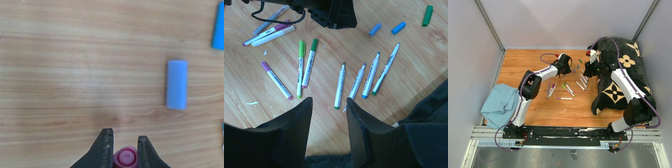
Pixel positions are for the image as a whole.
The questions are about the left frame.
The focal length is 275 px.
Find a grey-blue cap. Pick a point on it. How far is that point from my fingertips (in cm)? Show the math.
Where the fingertips would meet: pixel (126, 140), depth ≈ 14.9 cm
Grey-blue cap: pixel (177, 84), depth ≈ 17.1 cm
Forward = object depth - fingertip depth = 17.1 - 14.9 = 2.2 cm
Right of the fingertips ≈ 3.1 cm
Down from the fingertips ≈ -3.2 cm
Total distance = √(forward² + right² + down²) = √(2.2² + 3.1² + (-3.2)²) = 5.0 cm
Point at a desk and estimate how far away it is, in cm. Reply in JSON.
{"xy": [4, 40], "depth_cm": 13.4}
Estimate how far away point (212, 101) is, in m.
0.197
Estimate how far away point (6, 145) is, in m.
0.144
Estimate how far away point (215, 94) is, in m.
0.196
